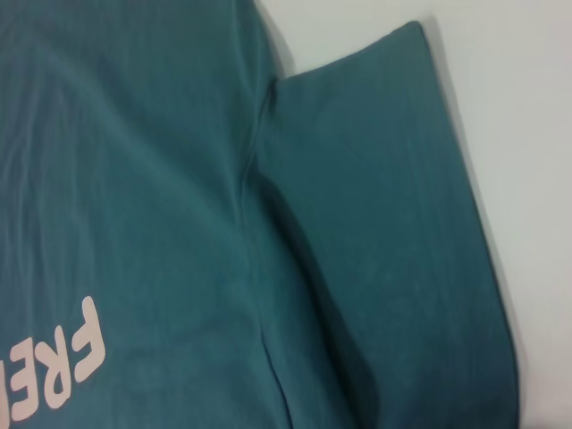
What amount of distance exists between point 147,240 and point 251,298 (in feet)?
0.298

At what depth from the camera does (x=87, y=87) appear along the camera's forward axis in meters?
0.390

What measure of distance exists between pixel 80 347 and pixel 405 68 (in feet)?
0.835

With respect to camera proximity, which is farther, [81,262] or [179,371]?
[81,262]

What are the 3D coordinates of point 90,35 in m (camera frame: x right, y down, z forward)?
(-0.147, -0.132, 0.399)

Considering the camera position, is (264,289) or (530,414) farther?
(264,289)

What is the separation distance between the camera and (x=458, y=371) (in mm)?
195

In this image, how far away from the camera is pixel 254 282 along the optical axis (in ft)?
0.824

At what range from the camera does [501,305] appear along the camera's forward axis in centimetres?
19.2

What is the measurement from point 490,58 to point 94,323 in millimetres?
266

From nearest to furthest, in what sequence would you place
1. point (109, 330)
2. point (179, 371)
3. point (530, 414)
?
point (530, 414) < point (179, 371) < point (109, 330)

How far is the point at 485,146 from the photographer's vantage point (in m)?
0.206

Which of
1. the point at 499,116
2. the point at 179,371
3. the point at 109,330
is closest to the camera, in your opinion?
the point at 499,116

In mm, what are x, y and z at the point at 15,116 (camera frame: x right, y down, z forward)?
(-228, -82, 452)

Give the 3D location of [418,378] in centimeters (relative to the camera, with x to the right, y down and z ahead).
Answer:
(4.7, 6.1, 20.3)

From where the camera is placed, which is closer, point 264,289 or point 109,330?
point 264,289

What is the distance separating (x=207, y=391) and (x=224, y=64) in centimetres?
17.4

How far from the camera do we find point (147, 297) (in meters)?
0.309

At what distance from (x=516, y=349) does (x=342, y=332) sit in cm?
6.8

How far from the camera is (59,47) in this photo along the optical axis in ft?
1.396

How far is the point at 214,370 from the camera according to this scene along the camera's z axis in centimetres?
26.6

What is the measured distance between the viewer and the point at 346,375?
22.0 centimetres

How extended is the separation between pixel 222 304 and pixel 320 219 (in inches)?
2.74
